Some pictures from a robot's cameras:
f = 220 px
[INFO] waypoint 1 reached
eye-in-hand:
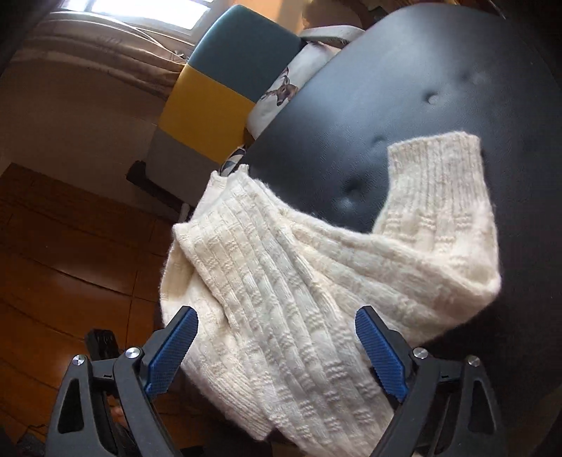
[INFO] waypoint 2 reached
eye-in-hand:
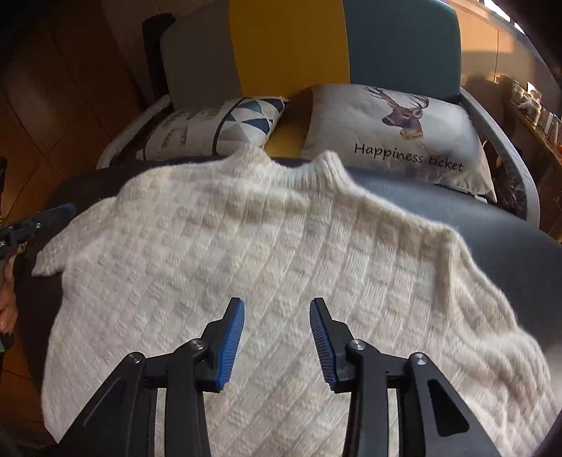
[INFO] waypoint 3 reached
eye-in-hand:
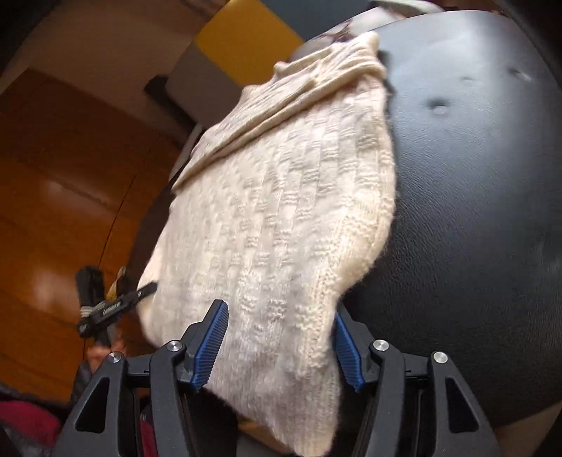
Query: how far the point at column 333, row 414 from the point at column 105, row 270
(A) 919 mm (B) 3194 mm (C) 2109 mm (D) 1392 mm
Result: (D) 1392 mm
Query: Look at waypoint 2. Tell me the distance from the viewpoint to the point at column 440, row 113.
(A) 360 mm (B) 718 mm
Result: (A) 360 mm
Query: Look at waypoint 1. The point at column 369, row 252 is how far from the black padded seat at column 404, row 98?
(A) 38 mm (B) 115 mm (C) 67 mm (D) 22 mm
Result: (B) 115 mm
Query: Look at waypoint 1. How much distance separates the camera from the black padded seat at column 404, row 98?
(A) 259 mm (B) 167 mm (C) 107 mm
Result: (C) 107 mm
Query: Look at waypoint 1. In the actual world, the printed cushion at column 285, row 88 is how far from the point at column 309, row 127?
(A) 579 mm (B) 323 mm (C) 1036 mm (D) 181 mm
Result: (A) 579 mm
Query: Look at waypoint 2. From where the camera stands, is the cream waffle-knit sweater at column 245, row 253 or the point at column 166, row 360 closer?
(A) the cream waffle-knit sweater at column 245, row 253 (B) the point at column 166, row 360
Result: (B) the point at column 166, row 360
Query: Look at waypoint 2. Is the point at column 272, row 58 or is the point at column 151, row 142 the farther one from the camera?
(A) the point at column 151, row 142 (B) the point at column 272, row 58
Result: (A) the point at column 151, row 142
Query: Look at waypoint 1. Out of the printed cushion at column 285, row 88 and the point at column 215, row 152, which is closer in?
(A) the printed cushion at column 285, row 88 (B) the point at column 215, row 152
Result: (A) the printed cushion at column 285, row 88
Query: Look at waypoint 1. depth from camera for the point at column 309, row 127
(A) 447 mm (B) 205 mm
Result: (B) 205 mm
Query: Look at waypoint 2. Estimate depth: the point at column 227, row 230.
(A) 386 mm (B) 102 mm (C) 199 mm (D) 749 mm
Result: (C) 199 mm
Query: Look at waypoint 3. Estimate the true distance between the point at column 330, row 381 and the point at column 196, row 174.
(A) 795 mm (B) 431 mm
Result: (B) 431 mm
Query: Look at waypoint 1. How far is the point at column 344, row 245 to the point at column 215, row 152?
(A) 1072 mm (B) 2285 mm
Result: (A) 1072 mm
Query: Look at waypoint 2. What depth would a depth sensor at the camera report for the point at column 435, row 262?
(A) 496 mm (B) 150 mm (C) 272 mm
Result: (B) 150 mm
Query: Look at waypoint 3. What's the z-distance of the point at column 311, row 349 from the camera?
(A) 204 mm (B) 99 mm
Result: (B) 99 mm
